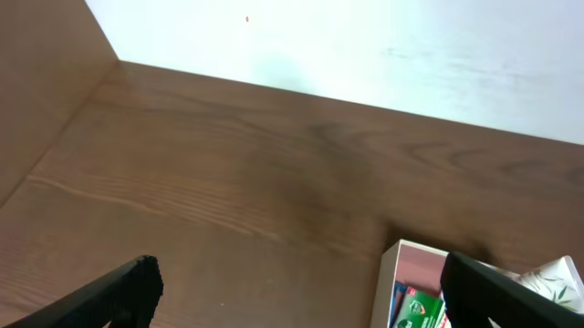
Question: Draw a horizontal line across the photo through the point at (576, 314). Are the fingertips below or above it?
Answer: above

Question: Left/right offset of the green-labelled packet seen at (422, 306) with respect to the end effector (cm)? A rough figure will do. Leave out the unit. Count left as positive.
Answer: -19

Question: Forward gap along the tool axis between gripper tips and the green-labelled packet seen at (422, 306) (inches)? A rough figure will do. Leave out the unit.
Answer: 9

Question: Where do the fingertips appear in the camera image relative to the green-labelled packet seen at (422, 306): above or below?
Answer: above

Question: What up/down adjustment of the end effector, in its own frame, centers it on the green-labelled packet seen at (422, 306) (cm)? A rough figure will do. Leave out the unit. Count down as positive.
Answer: 30

